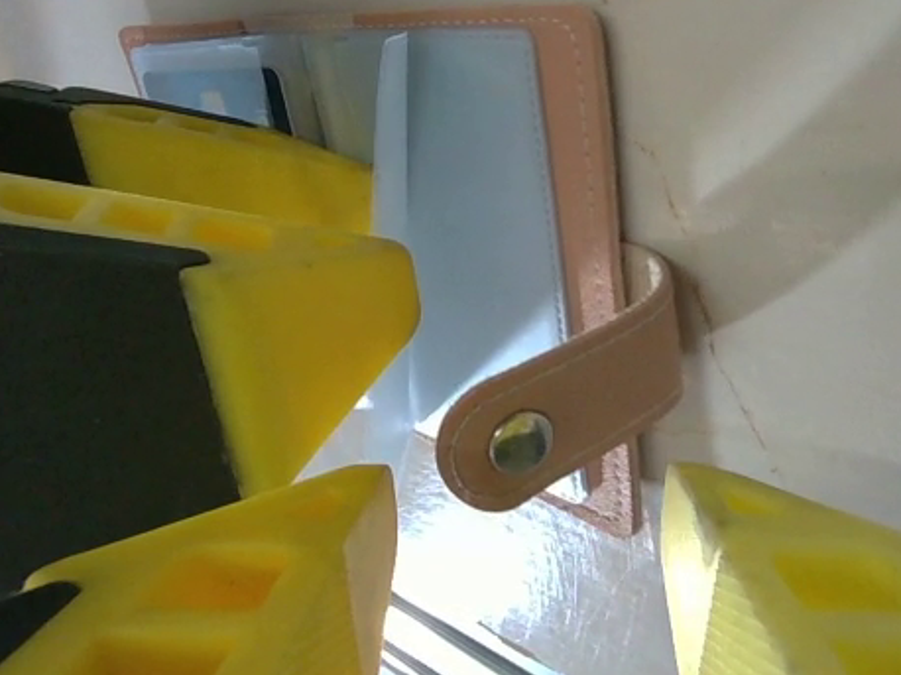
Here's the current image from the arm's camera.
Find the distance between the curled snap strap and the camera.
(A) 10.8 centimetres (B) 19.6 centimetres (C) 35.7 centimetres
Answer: A
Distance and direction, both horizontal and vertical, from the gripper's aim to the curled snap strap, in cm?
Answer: 0.5 centimetres to the right; 0.1 centimetres up.
